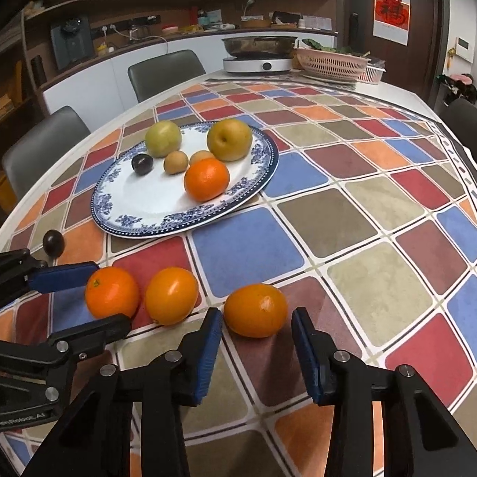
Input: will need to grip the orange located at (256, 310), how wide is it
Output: 1.4 inches or so.
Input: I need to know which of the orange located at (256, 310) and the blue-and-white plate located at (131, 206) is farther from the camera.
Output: Farther: the blue-and-white plate
